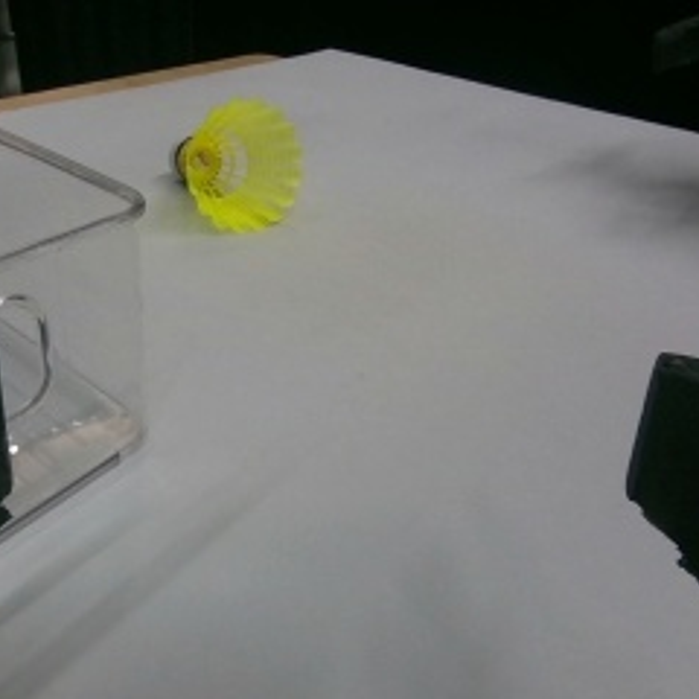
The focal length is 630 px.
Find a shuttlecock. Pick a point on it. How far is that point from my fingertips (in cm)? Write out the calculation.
Where the fingertips would meet: at (313, 391), depth ≈ 11.4 cm
Shuttlecock: at (240, 155), depth ≈ 32.4 cm
Ahead = object depth - fingertip depth = 32.4 - 11.4 = 21.0 cm
Right of the fingertips ≈ -2.0 cm
Down from the fingertips ≈ -10.7 cm
Straight-line distance = √(ahead² + right² + down²) = √(21.0² + (-2.0)² + (-10.7)²) = 23.7 cm
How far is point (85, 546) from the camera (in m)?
0.167
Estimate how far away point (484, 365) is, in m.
0.247
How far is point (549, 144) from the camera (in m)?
0.482
